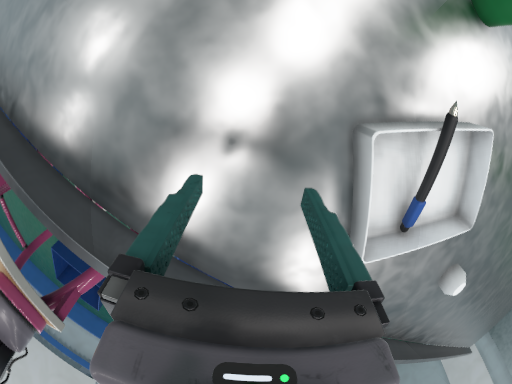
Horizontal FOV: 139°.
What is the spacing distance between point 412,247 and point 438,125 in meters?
0.159

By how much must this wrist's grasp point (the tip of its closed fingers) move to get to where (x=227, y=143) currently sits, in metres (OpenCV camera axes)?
(-0.028, -0.051, 0.054)

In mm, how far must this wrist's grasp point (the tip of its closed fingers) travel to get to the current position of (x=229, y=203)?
91

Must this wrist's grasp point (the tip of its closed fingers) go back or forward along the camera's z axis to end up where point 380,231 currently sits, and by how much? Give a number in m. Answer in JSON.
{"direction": "forward", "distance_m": 0.093}

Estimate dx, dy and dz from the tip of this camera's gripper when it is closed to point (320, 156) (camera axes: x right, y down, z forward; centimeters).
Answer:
(7.4, -3.8, 5.6)

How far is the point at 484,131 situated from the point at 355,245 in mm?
257

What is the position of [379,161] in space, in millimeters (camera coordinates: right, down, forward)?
(147, -36, 220)

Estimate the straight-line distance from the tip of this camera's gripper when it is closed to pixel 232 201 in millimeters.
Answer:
88

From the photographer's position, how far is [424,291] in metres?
0.336

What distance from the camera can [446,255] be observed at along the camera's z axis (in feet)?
0.953

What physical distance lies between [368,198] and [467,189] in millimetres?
222

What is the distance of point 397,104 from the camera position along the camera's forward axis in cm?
19.2

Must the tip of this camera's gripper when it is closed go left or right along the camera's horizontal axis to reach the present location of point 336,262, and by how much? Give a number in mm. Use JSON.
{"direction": "right", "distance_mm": 41}

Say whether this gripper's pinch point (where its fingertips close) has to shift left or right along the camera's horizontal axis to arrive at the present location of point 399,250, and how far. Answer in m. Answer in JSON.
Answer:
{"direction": "right", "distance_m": 0.190}

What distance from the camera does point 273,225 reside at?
0.865ft

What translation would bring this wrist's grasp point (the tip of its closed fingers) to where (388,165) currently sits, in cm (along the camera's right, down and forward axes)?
(16.4, -3.1, 5.3)

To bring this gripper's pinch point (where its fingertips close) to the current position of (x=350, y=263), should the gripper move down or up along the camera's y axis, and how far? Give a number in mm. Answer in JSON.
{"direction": "down", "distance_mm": 35}

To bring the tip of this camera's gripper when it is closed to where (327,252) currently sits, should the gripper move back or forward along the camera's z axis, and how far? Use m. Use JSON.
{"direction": "back", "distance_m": 0.065}

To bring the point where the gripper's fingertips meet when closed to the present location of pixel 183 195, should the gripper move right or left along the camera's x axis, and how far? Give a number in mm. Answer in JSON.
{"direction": "left", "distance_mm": 43}

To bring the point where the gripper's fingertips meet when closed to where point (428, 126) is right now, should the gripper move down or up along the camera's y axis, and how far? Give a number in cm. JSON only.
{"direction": "up", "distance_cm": 6.8}
